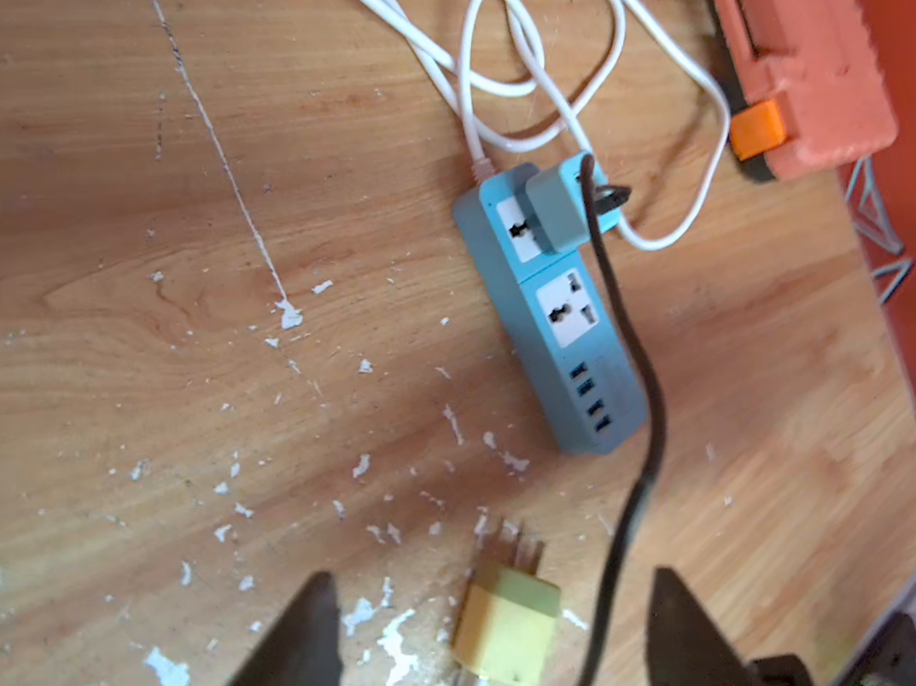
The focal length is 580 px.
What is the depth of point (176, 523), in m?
0.236
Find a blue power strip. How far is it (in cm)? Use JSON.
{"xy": [556, 320], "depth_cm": 32.3}
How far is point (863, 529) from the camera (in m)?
0.475
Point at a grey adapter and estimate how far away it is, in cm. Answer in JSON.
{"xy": [556, 203], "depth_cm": 29.4}
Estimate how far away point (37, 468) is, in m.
0.217
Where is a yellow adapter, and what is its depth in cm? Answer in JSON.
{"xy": [506, 629], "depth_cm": 27.2}
